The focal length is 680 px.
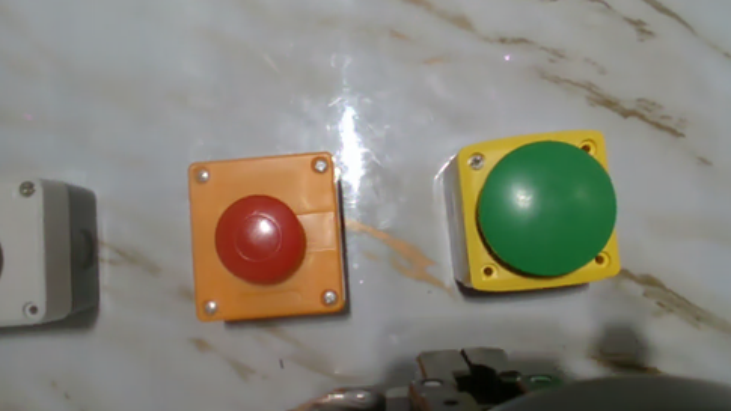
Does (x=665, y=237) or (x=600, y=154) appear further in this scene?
(x=665, y=237)

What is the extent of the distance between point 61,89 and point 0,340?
150 mm

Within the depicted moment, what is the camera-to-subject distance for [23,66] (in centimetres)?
39.8

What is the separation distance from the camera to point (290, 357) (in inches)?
15.30

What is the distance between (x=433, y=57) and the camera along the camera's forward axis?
0.399m

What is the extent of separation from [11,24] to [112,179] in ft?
0.362

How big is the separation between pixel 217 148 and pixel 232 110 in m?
0.024

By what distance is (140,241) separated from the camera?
1.287 ft

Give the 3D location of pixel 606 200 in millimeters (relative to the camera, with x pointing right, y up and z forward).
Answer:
(107, 2, 307)

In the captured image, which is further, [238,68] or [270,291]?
[238,68]

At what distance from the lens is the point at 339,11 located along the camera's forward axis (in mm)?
401

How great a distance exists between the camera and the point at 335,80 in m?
0.399

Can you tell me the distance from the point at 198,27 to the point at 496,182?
20.4 cm

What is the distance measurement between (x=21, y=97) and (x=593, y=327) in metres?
0.356

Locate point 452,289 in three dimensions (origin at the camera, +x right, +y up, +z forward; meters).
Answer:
(0.050, -0.048, 0.392)

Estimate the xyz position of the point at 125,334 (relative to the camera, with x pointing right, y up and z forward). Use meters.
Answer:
(-0.138, -0.075, 0.388)

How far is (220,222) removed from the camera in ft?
1.006

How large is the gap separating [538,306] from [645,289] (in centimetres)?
6.1

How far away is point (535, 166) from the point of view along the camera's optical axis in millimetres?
309

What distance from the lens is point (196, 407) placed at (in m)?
0.386

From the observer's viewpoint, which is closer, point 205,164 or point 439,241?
point 205,164
